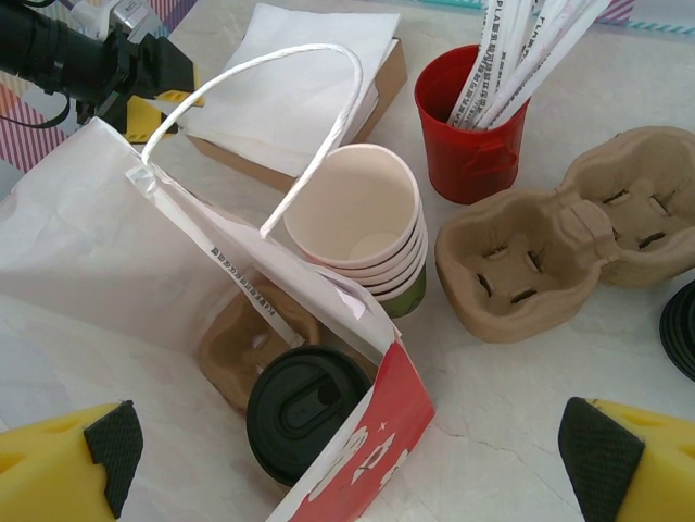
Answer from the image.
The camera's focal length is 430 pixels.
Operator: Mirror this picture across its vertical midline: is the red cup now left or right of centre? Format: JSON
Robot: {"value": "left"}
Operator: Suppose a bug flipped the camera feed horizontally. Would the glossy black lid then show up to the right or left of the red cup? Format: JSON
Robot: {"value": "right"}
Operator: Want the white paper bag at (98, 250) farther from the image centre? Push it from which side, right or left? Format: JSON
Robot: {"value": "right"}
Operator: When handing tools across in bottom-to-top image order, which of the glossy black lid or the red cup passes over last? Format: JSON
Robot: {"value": "the red cup"}
